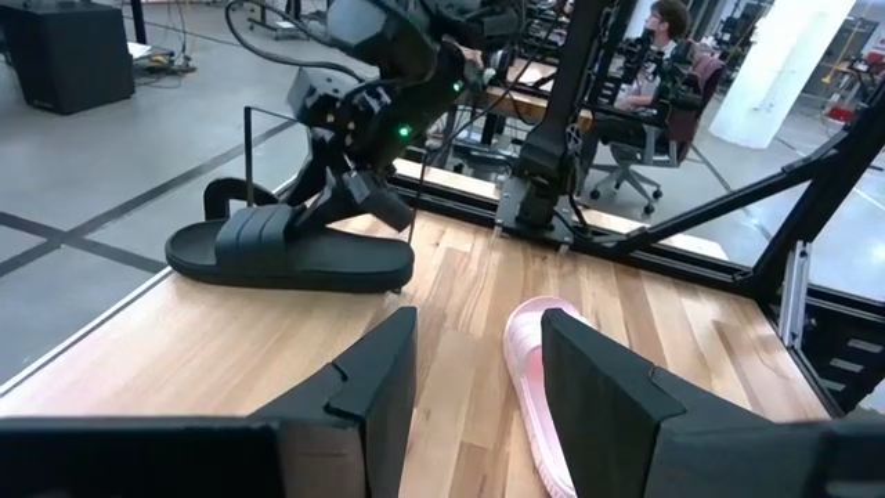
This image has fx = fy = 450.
**If you push the black slide @ (244, 251) toward the centre of the photo, on which side of it are you, right or left?
(A) right
(B) left**
B

**If a scanner read the photo column by column starting from the right, which would it reach first: the pink slide @ (523, 324) or the black slide @ (244, 251)?
(A) the pink slide
(B) the black slide**
A

